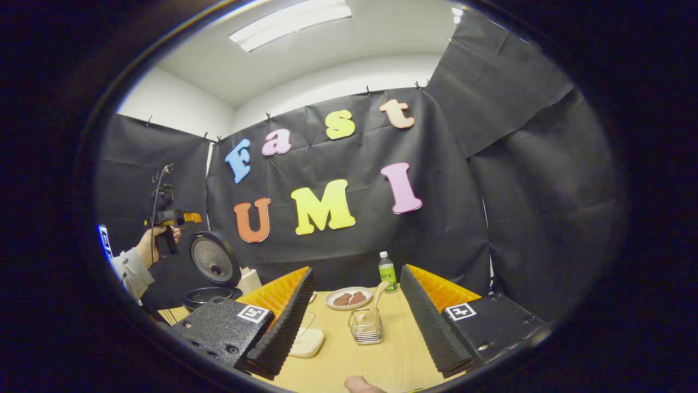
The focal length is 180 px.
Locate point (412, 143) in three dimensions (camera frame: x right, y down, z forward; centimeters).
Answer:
(36.5, -36.8, 93.1)

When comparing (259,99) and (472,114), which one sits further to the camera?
(259,99)

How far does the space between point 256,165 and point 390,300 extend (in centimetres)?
119.2

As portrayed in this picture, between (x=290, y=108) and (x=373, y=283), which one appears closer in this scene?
(x=373, y=283)

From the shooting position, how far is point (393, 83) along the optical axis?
1.194 m

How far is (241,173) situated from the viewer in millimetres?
1083

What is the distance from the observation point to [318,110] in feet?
3.612

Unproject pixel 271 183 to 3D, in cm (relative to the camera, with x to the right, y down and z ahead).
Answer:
(-49.3, -11.4, 104.1)

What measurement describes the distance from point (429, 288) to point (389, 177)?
85.5 centimetres

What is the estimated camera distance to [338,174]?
1004mm

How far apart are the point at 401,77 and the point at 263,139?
4.710 ft

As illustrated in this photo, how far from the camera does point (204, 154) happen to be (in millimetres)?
1045

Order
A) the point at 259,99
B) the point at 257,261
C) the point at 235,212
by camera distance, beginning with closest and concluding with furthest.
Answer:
the point at 257,261 → the point at 235,212 → the point at 259,99

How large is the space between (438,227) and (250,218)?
1117mm

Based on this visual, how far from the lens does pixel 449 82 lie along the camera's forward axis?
70.3cm

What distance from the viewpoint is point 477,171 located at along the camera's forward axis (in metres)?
0.771

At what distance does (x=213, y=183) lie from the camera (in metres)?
1.057

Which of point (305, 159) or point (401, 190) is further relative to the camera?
point (305, 159)

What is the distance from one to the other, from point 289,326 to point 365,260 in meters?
0.842

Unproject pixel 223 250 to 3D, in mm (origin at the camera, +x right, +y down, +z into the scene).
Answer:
(-426, 197, 461)

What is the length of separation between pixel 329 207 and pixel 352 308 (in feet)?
1.983

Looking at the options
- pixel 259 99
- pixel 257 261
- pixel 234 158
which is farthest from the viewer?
pixel 259 99

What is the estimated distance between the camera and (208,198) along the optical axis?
1018 mm
